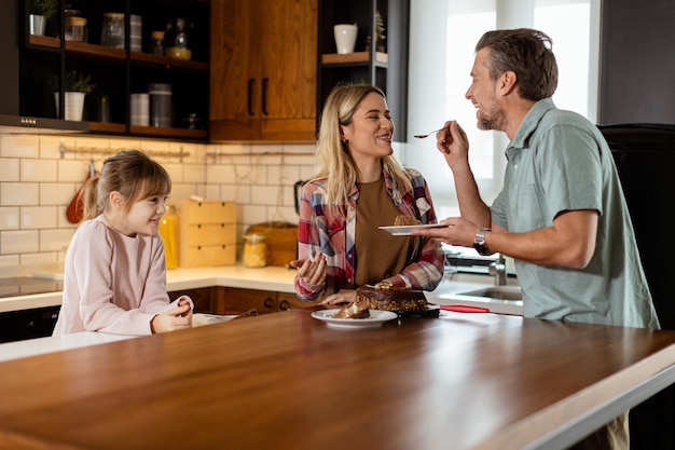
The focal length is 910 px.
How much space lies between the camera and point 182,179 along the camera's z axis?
529cm

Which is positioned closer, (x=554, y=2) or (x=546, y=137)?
(x=546, y=137)

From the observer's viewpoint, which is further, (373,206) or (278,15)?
(278,15)

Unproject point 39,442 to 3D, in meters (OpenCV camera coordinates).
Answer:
(-0.39, 0.28, 1.19)

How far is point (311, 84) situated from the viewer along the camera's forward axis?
4629mm

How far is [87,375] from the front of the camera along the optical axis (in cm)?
159

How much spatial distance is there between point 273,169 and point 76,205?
1.15m

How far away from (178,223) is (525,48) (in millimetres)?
2751

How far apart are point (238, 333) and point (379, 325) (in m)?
0.37

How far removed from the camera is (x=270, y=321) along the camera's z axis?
2285mm

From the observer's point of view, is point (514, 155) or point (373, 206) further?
point (373, 206)

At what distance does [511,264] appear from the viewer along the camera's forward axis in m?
4.37

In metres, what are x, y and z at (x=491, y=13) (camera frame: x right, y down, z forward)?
(0.76, -1.05, 4.53)

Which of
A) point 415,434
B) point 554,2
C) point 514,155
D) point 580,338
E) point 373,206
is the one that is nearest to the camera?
point 415,434

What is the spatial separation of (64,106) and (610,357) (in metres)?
3.02

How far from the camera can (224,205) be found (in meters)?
5.07

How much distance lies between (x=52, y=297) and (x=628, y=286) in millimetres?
2325

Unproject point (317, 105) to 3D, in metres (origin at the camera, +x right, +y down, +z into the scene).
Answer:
(-0.10, -0.60, 4.61)

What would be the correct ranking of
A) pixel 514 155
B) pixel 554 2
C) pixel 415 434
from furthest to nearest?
pixel 554 2, pixel 514 155, pixel 415 434

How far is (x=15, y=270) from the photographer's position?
4.32 m

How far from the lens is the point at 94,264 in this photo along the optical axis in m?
2.80

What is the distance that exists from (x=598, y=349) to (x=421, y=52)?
2981mm

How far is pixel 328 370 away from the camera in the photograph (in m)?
1.67
